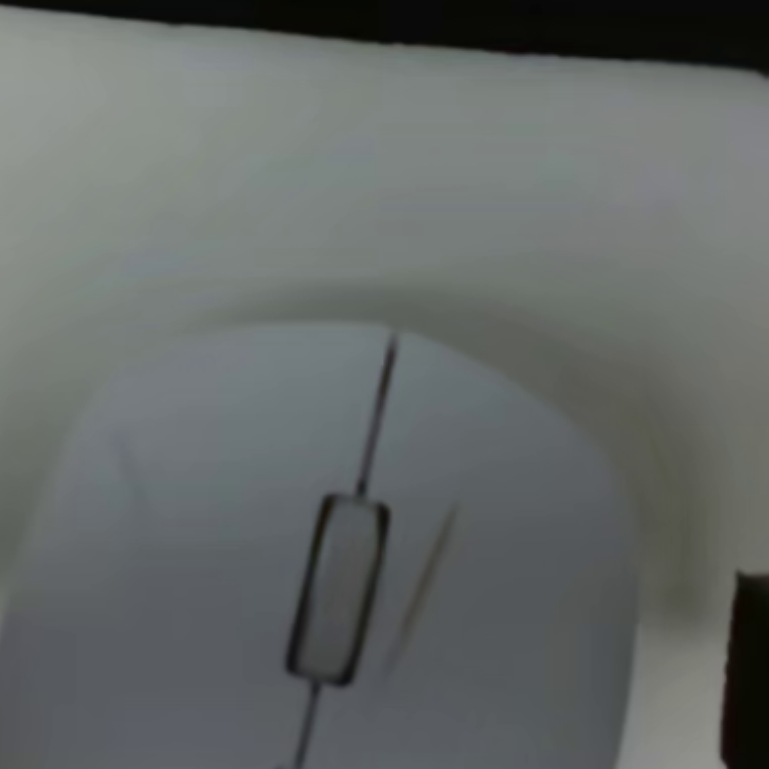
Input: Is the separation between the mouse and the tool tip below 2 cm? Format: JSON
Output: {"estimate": true}
